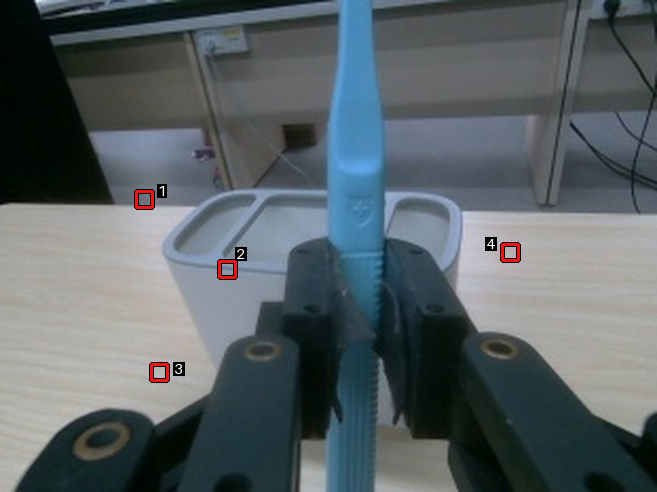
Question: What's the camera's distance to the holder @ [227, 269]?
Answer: Somewhere near 214 millimetres.

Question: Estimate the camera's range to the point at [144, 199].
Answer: Close to 1999 millimetres.

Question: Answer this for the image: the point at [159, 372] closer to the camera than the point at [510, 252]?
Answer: Yes.

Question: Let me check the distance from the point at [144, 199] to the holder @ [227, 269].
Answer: Around 1955 millimetres, point to point.

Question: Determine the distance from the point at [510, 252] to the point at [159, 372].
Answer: The distance is about 289 millimetres.

